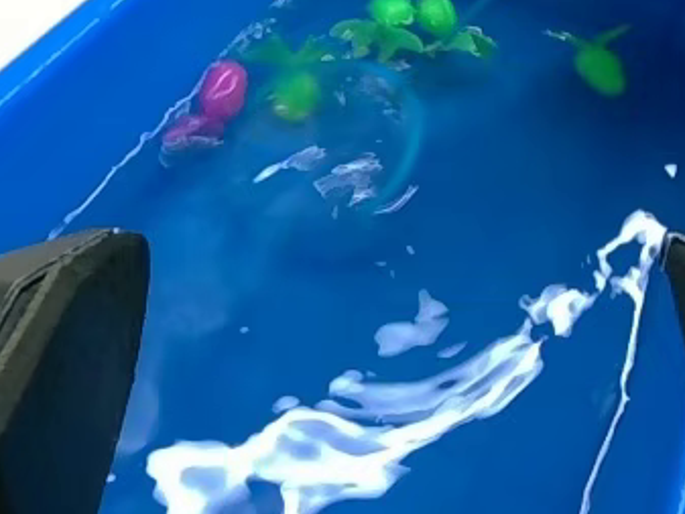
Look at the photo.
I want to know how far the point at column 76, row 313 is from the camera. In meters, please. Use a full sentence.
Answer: Relative to the camera, the point at column 76, row 313 sits at a depth of 0.074 m.
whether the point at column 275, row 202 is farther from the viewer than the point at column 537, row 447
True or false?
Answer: true
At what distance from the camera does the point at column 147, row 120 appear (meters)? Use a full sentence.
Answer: The scene depth at the point at column 147, row 120 is 0.236 m.
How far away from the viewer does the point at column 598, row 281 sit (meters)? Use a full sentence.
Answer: The scene depth at the point at column 598, row 281 is 0.233 m.
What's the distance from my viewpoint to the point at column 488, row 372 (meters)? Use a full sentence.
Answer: The distance between the lens and the point at column 488, row 372 is 0.215 m.
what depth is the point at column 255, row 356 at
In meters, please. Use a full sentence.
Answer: From where the picture was taken, the point at column 255, row 356 is about 0.215 m away.
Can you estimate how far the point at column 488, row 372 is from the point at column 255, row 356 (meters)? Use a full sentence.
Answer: The point at column 255, row 356 and the point at column 488, row 372 are 0.062 m apart.
